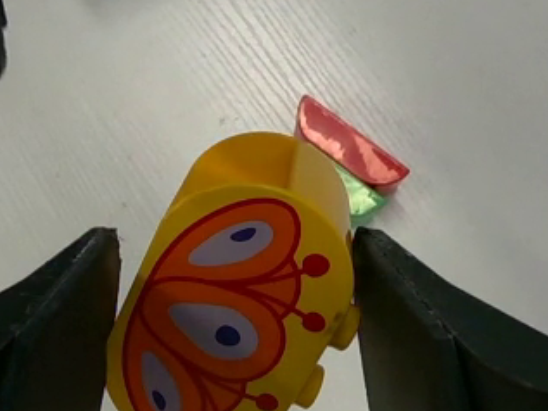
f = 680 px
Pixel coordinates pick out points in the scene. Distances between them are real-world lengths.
As the crow flies, the spot at column 87, row 285 to the spot at column 332, row 107 is 261 mm.
The range from the camera to the spot at column 173, row 137 is 358 mm.
Depth-wise, the spot at column 108, row 187 exceeds the spot at column 203, row 258 by 227 mm.
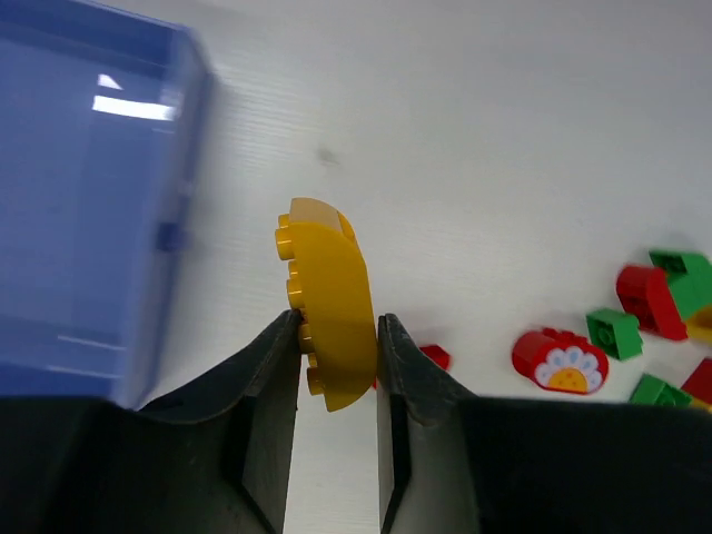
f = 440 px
As the crow flies, the spot at column 30, row 37 to the spot at column 260, row 416 is 309 mm.
The range from the camera to the spot at column 260, row 416 is 79 mm.
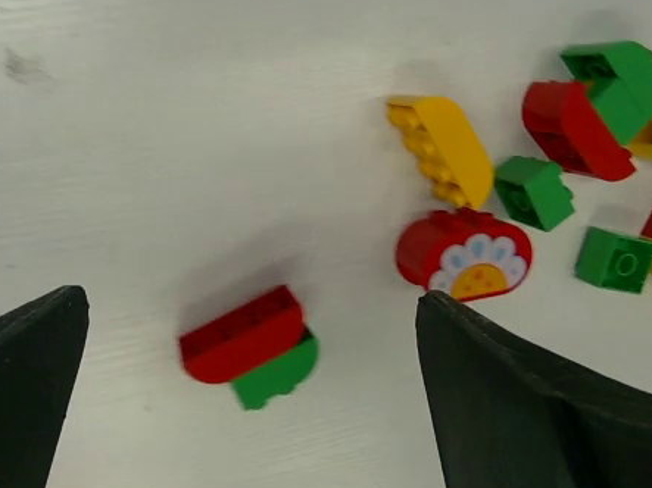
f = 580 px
As the crow flies, the spot at column 180, row 131 to the spot at column 564, row 175 is 215 mm.
The range from the camera to the spot at column 623, row 80 is 294 mm.
